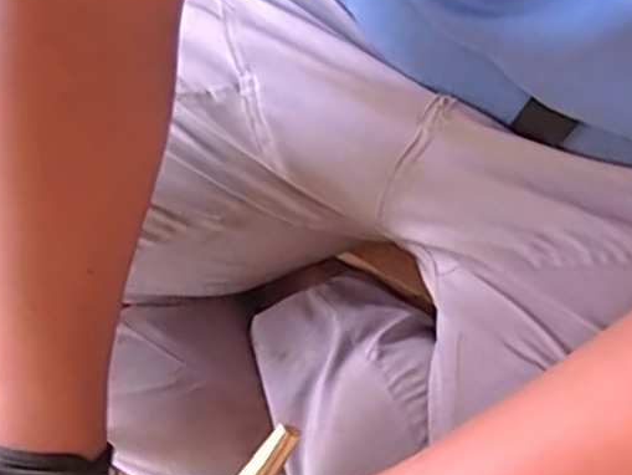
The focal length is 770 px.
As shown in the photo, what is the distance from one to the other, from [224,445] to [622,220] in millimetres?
262

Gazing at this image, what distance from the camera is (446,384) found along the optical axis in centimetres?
38.7

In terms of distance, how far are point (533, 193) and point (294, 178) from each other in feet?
0.444

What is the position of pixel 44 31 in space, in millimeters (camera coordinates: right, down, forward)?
(-114, -86, 316)

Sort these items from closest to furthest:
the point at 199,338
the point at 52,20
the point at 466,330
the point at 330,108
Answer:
1. the point at 52,20
2. the point at 466,330
3. the point at 330,108
4. the point at 199,338

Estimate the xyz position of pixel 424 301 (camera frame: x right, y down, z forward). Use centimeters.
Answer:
(6.9, 4.1, 50.3)

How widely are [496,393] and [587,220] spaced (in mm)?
91

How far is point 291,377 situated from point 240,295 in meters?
0.070

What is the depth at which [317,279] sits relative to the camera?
1.723 ft

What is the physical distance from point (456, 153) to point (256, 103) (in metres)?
0.122

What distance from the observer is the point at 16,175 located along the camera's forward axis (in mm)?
319

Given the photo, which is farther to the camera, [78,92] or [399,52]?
[399,52]

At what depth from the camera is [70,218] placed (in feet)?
1.115

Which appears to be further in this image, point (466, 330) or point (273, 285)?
point (273, 285)

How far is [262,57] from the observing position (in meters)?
0.453

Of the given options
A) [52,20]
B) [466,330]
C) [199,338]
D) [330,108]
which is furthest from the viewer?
[199,338]

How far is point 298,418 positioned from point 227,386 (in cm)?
5.3

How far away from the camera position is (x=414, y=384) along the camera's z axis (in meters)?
0.418

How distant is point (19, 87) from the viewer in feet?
1.031

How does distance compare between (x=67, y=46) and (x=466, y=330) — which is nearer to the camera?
(x=67, y=46)

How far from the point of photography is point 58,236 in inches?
13.29

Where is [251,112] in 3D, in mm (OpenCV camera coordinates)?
(-38, -73, 447)

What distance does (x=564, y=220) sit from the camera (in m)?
0.372
